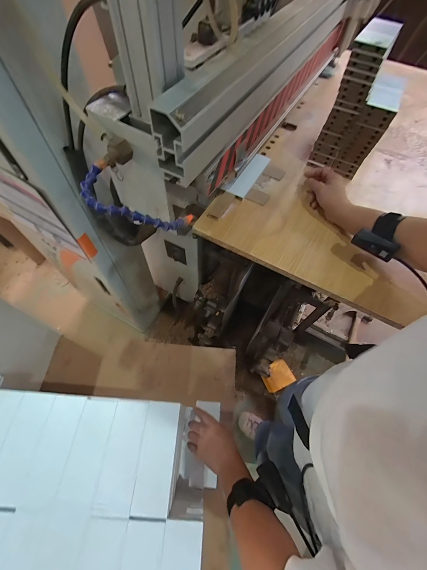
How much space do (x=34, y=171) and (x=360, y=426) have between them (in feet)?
2.24

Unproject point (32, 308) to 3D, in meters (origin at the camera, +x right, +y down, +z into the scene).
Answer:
(-1.124, 0.147, 1.514)

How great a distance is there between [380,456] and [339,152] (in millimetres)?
612

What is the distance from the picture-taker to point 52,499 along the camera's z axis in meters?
0.40

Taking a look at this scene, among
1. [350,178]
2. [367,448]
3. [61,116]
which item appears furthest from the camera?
[350,178]

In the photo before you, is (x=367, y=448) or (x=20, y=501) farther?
(x=20, y=501)

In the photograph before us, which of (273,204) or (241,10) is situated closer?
(241,10)

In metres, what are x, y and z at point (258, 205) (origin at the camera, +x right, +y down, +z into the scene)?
(0.104, -0.184, 0.562)

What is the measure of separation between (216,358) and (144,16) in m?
0.72

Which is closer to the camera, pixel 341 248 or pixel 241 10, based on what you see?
pixel 241 10

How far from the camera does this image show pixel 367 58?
452 millimetres

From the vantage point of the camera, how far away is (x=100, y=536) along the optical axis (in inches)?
15.04

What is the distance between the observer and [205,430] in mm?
524

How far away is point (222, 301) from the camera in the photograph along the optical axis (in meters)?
0.89

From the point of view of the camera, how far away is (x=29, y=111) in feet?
1.37

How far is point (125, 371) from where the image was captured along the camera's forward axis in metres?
0.73

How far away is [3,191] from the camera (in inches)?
25.96

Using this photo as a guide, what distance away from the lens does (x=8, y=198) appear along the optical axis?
2.251ft

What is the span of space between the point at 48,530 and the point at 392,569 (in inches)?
18.80

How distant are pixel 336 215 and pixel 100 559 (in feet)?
2.39

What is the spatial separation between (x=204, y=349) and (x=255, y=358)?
1.720 feet

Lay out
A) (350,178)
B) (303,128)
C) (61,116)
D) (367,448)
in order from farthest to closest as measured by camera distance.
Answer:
(303,128) > (350,178) > (61,116) > (367,448)

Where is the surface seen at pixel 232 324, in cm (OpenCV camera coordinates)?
(10.9, 22.6, 139.1)
